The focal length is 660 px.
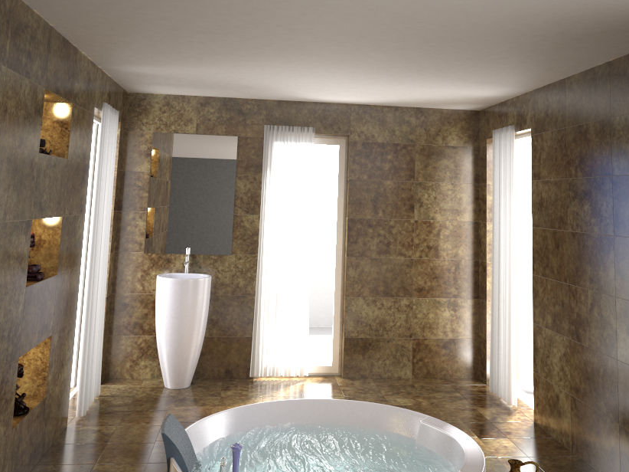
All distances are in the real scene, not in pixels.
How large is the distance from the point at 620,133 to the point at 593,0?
1329 mm

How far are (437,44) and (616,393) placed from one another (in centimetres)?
229

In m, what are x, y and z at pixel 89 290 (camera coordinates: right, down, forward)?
(-1.62, 0.37, 5.00)

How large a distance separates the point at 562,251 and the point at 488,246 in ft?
4.96

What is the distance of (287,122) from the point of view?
6131 mm

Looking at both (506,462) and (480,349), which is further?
(480,349)

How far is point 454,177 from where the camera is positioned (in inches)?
249

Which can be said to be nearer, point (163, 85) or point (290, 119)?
point (163, 85)

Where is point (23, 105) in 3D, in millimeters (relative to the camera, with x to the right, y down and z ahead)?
(-1467, -654, 3320)

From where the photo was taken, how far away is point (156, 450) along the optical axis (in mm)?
4170

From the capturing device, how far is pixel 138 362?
6.13 meters

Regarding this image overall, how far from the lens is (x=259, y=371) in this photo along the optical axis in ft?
20.2

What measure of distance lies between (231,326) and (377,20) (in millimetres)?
3657

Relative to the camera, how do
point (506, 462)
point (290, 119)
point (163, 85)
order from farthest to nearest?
point (290, 119), point (163, 85), point (506, 462)

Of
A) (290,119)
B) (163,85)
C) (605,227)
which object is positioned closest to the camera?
(605,227)

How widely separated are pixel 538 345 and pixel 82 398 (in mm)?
3313

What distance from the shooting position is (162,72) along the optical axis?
491 centimetres

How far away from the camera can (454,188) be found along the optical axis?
632 centimetres

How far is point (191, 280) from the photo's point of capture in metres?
5.70

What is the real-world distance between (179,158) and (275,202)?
0.96 metres

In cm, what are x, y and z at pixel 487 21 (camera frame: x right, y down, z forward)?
(87, -106, 316)

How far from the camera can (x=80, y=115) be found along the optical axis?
14.5 feet
